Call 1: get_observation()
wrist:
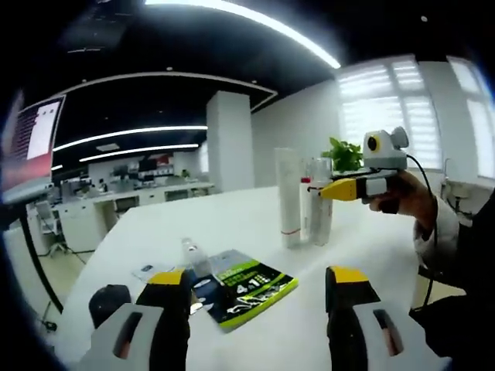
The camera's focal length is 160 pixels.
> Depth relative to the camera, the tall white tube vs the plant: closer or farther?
Closer
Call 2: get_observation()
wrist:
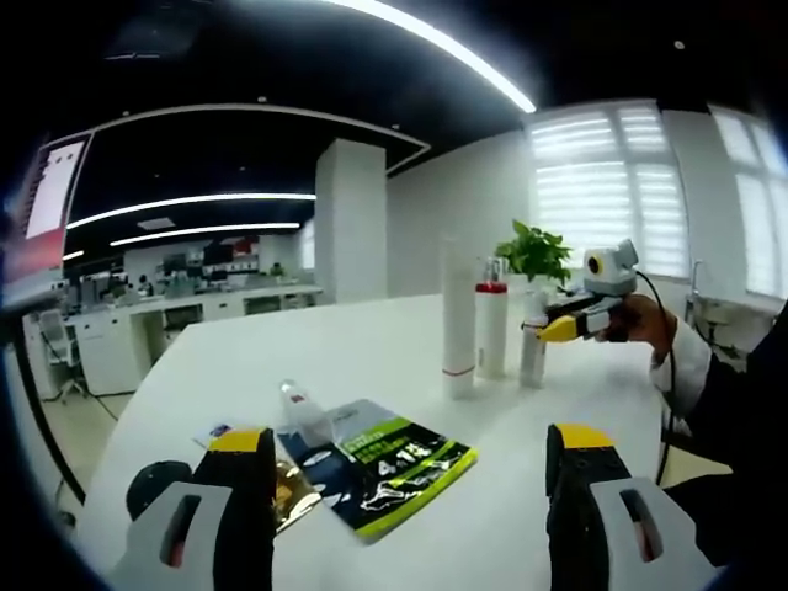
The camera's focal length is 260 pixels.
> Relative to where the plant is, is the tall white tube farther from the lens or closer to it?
Closer
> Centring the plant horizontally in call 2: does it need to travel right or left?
Left
